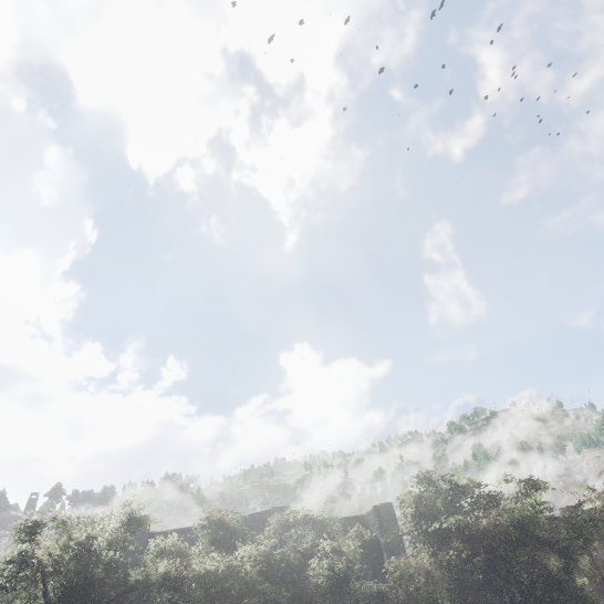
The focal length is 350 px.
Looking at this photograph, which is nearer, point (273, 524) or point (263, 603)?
point (263, 603)

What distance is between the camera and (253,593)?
12300 mm

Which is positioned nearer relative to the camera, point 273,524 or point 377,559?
point 273,524

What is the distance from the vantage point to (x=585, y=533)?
16.6 m

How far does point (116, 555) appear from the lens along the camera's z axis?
45.9 feet

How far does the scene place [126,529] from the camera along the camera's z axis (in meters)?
12.5

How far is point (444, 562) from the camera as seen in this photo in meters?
15.8

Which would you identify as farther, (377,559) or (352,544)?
(377,559)

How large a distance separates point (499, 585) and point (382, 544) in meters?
14.9

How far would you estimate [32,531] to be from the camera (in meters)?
11.0

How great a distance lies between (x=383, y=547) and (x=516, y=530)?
54.1 ft

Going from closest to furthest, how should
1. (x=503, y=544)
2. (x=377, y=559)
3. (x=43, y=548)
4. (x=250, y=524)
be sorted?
(x=43, y=548), (x=503, y=544), (x=250, y=524), (x=377, y=559)

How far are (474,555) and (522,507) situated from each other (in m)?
3.58

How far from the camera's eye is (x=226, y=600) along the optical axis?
12434 millimetres

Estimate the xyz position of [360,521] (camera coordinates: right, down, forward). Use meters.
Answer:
(5.46, 21.20, 34.23)

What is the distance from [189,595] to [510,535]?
13.1 m

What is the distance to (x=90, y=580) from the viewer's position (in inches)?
486

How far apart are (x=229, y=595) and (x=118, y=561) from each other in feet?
15.4

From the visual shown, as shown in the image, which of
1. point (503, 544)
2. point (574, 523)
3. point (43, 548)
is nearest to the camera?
point (43, 548)

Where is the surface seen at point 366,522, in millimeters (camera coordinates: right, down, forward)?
(5967, 20851, 33523)

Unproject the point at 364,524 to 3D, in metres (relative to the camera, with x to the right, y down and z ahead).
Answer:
(5.81, 21.26, 33.84)

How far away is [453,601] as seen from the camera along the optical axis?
16.8 metres

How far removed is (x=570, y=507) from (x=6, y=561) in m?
41.8
